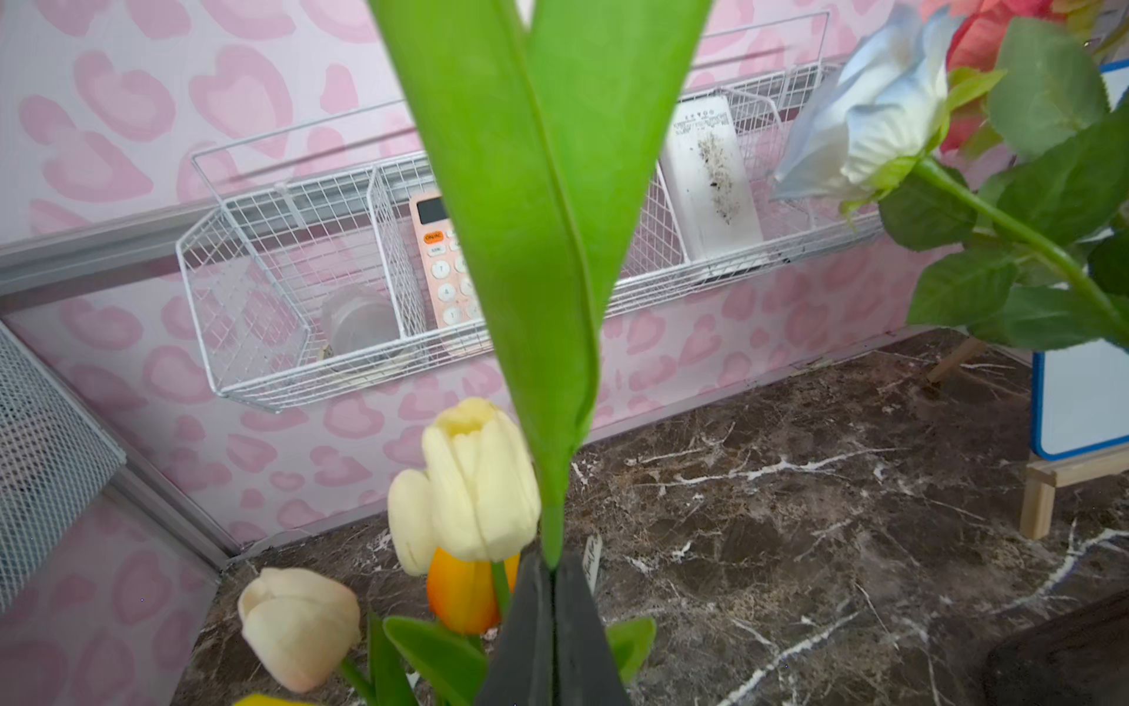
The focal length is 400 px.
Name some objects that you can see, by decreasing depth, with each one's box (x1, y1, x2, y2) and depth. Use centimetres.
white rectangular box: [660, 95, 763, 261]; 33.5 cm
orange calculator: [409, 191, 482, 329]; 31.5 cm
clear plastic cup: [321, 284, 399, 355]; 30.5 cm
light blue rose: [774, 5, 961, 200]; 14.9 cm
pale yellow tulip: [238, 568, 361, 693]; 14.3 cm
orange tulip: [426, 548, 519, 635]; 13.1 cm
pale yellow tulip: [389, 398, 541, 575]; 10.4 cm

